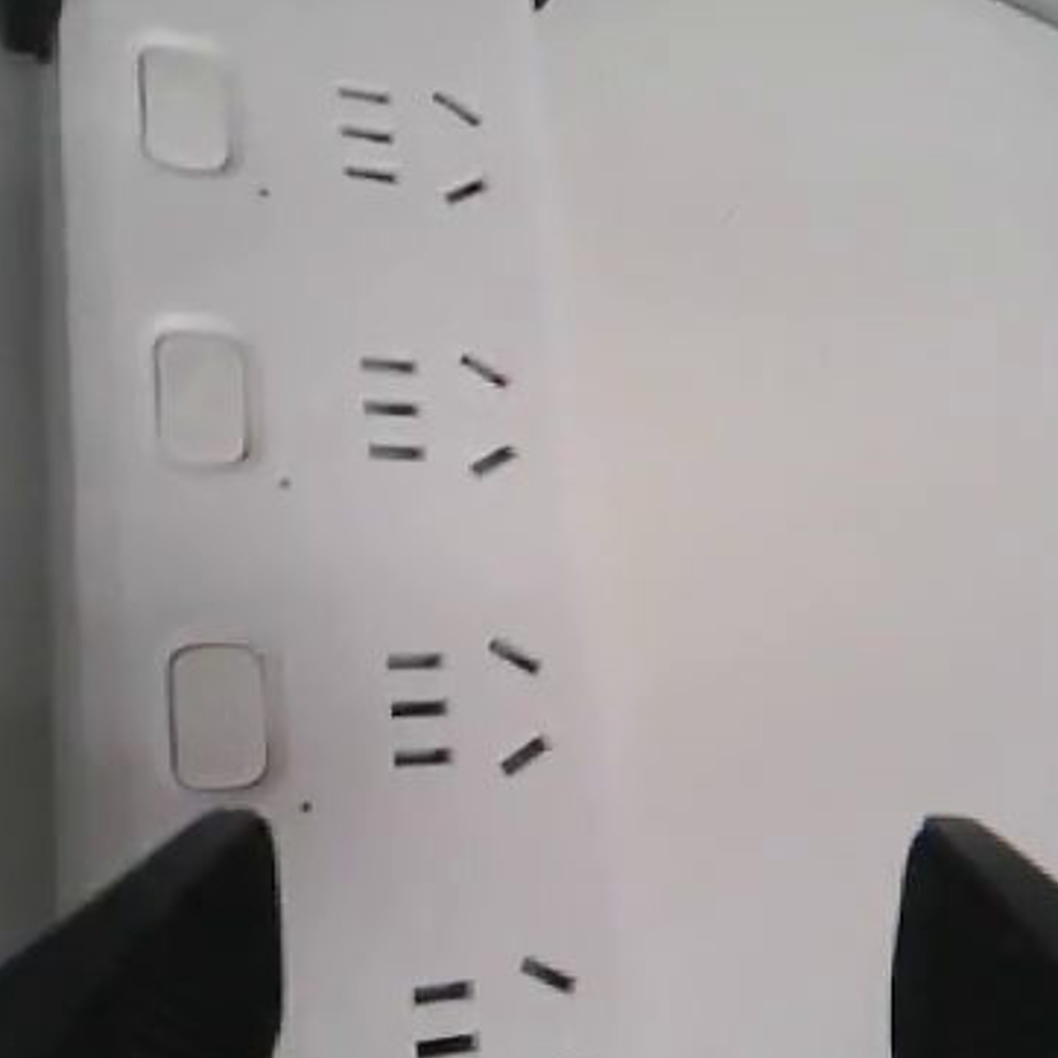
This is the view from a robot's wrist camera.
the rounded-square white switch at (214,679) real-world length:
1.7 cm
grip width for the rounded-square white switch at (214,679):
1.1 cm
